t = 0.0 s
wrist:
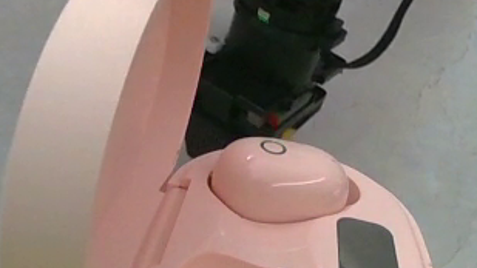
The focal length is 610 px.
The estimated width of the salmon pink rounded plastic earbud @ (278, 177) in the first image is 0.02 meters.
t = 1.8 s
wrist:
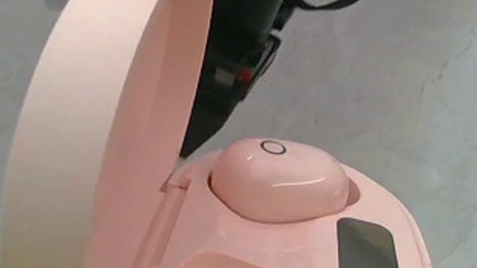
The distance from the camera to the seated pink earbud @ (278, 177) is 0.09 meters.
